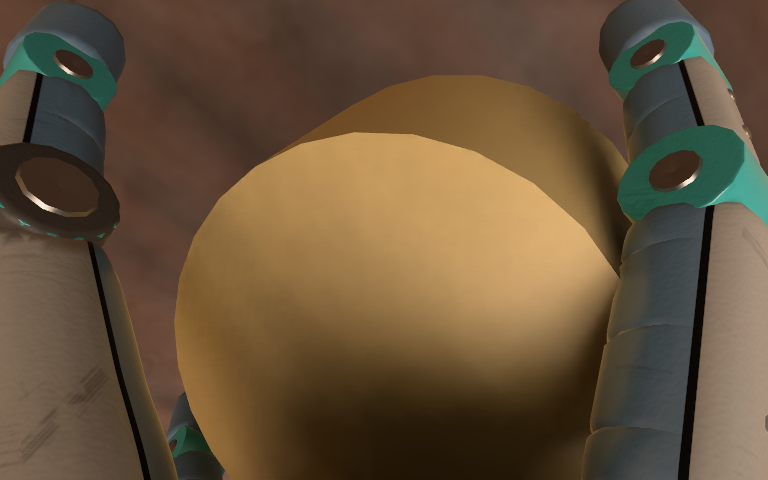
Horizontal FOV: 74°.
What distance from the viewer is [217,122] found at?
0.709ft

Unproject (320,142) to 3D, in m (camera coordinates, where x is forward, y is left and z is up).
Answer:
(0.067, 0.008, 0.013)

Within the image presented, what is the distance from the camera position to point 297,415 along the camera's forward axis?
7.2cm

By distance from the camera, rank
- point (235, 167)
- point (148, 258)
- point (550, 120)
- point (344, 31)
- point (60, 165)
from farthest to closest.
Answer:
point (148, 258) → point (235, 167) → point (344, 31) → point (550, 120) → point (60, 165)

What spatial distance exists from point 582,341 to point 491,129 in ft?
0.10

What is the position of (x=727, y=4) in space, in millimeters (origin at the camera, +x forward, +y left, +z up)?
(198, -133, 91)

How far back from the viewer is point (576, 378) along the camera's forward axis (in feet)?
0.20

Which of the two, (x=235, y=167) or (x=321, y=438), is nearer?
(x=321, y=438)

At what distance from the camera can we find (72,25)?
83mm

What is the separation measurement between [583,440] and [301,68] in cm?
17.9

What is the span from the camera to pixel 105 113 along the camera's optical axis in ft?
0.70

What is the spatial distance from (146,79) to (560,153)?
185 millimetres

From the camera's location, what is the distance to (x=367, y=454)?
0.07 m

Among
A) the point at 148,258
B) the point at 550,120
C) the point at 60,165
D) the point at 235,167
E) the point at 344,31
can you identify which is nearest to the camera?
the point at 60,165

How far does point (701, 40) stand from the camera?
76mm

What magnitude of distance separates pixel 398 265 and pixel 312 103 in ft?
0.54

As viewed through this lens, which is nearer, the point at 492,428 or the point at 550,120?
the point at 492,428

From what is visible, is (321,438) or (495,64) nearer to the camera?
(321,438)

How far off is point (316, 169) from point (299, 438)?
3.8cm

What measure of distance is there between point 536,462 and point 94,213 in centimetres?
6.2

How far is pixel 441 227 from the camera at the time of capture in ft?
0.20

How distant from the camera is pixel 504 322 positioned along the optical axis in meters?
0.06

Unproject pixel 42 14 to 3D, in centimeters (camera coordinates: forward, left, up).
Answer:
(8.4, 5.6, 3.7)
